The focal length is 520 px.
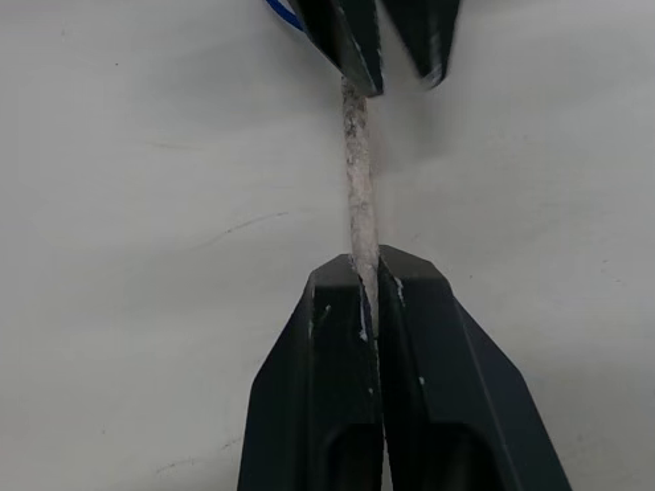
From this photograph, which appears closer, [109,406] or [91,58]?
[109,406]

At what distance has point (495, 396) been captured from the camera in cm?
6.4

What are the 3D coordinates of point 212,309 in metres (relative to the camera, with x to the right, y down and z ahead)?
(-0.024, 0.013, 0.106)

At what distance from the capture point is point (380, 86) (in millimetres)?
96

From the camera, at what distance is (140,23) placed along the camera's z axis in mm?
138

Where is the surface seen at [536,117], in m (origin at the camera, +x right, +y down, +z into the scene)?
(0.050, -0.031, 0.123)

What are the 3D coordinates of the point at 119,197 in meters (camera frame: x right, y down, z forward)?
(-0.047, -0.011, 0.116)

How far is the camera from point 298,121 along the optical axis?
0.398 ft

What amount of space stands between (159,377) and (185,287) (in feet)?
0.061

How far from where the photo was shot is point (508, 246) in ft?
0.361

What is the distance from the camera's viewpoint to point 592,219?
113 mm

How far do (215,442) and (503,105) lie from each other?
0.098m

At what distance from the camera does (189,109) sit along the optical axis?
0.125 meters

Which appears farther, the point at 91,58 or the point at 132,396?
the point at 91,58

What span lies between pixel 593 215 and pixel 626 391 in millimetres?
37

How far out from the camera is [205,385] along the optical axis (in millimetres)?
102

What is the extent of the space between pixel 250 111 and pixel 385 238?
0.150 feet

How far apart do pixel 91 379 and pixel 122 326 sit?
0.038 feet

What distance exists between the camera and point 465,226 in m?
0.111
